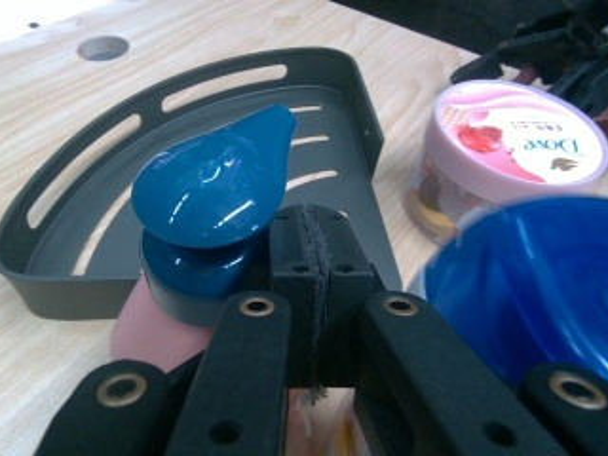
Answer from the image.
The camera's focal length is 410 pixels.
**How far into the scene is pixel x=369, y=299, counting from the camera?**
Its depth is about 7.8 cm.

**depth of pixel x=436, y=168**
Roughly 25.2 cm.

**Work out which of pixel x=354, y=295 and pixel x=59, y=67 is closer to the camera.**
Going with pixel x=354, y=295.

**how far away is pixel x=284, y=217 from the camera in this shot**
11.4 cm.

